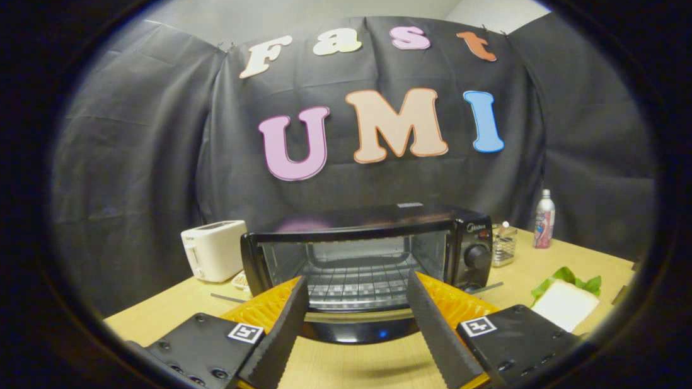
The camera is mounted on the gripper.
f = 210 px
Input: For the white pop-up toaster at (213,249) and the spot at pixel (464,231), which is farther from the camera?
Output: The white pop-up toaster at (213,249)
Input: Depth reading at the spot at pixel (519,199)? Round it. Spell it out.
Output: Sixty-six centimetres
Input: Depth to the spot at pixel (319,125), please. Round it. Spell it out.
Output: Seventy-five centimetres
